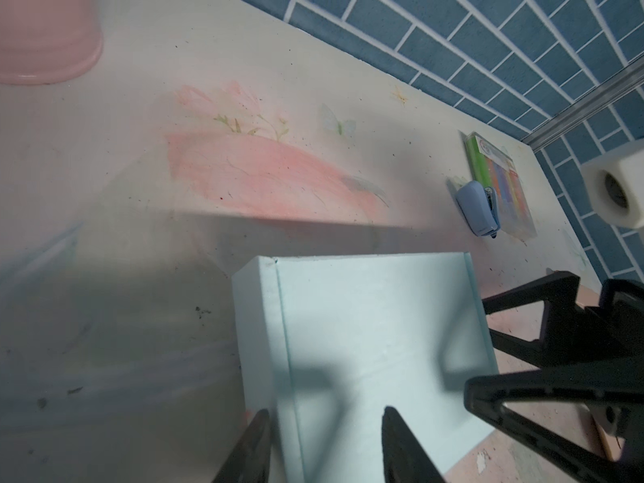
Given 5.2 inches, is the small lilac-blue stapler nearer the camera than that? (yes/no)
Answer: No.
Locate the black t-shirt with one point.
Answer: No black t-shirt in this image.
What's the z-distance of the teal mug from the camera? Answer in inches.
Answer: Not in view.
